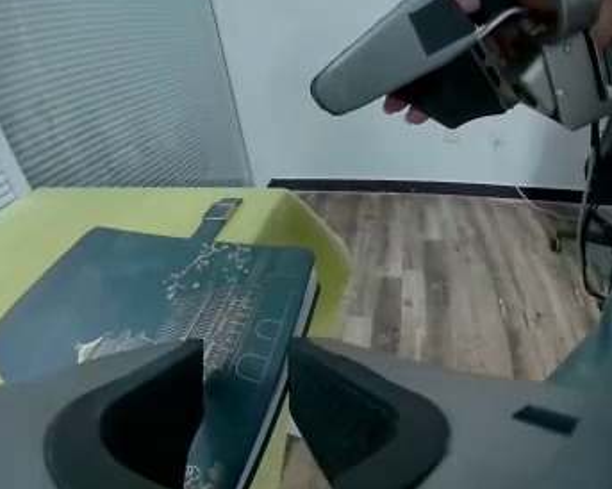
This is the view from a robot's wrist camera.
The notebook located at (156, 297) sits 14cm from the camera.
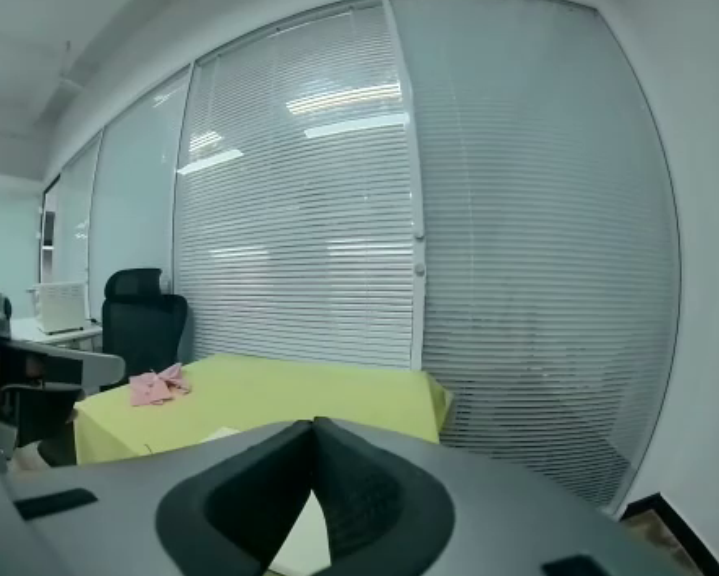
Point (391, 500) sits 6cm from the camera.
